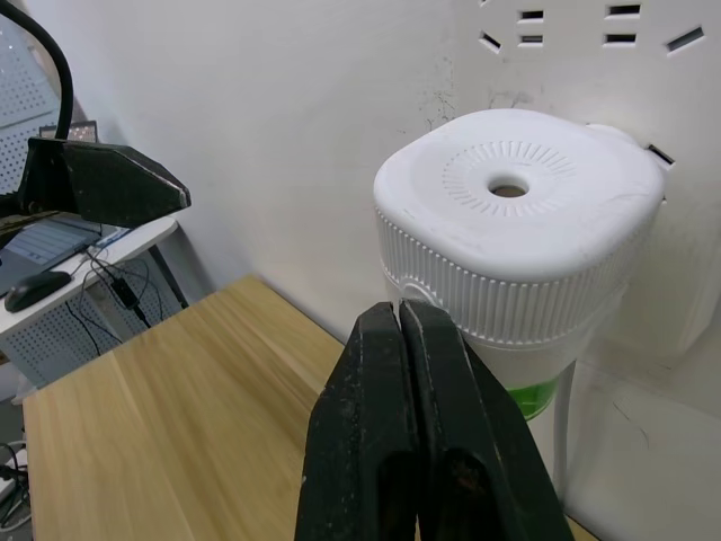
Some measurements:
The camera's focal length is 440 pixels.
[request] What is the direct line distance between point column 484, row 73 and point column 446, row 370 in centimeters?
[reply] about 12.2 cm
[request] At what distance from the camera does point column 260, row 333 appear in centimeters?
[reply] about 48.8 cm
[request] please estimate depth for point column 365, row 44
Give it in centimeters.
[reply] about 22.8 cm
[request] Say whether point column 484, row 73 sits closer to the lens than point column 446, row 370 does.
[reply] no
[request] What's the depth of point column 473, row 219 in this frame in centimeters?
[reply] about 8.9 cm
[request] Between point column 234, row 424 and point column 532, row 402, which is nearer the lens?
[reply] point column 532, row 402
